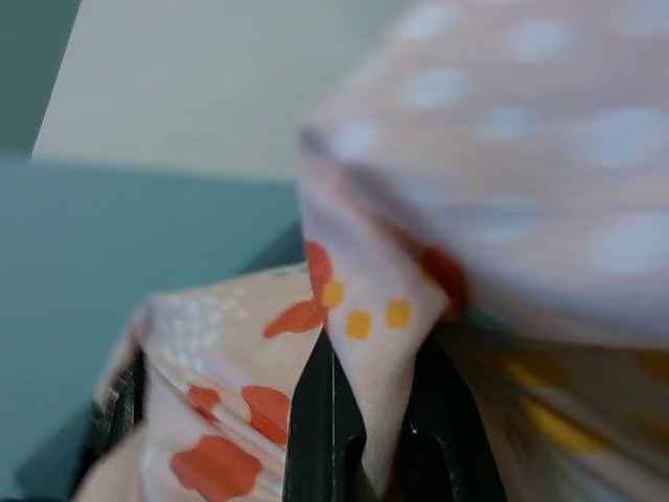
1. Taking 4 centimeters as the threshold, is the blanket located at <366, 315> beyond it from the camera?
yes
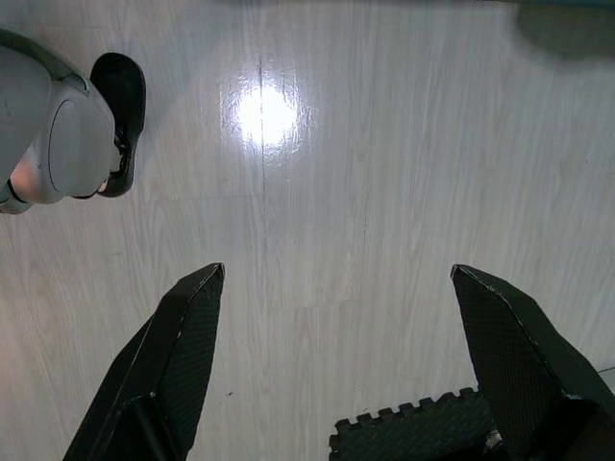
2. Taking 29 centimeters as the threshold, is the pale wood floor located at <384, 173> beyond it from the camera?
yes
